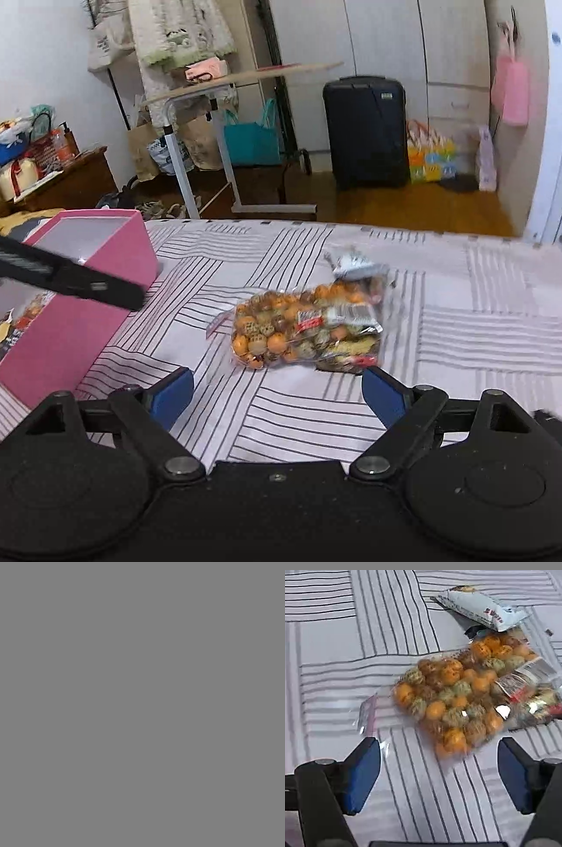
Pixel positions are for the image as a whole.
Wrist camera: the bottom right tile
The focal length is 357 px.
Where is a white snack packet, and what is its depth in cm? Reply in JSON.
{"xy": [482, 608], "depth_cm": 34.4}
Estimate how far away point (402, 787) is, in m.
0.26
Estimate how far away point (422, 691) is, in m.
0.29
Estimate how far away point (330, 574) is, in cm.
38.1
